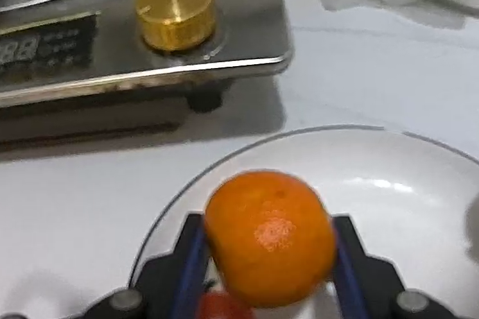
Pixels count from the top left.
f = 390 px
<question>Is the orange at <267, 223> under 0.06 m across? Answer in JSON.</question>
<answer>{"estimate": true}</answer>
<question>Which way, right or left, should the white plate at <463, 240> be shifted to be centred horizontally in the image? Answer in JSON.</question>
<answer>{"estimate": "left"}</answer>
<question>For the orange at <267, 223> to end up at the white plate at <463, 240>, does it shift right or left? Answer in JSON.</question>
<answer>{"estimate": "right"}</answer>
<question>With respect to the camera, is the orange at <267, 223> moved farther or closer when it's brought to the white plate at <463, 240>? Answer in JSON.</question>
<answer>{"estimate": "farther"}</answer>
